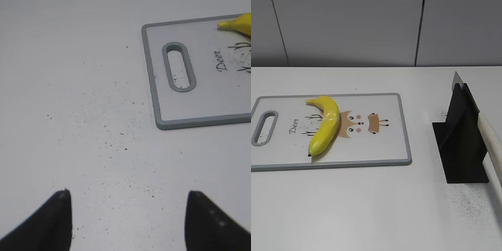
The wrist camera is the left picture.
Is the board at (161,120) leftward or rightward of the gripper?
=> Pretty sure it's right.
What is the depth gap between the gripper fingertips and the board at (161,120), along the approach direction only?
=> It's 28.4 centimetres.
